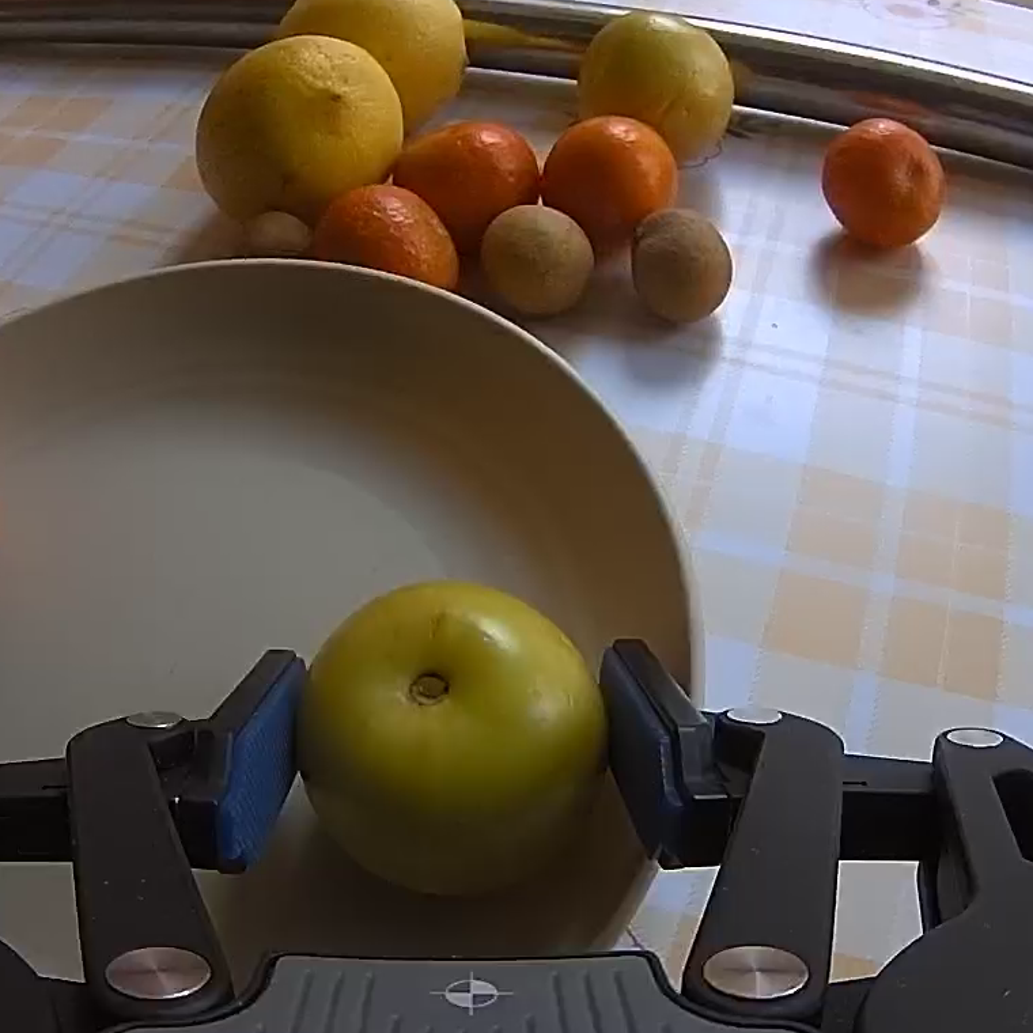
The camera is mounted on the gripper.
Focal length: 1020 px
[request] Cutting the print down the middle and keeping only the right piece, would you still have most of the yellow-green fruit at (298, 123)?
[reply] no
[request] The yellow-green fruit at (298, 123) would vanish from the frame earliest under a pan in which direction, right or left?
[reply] right
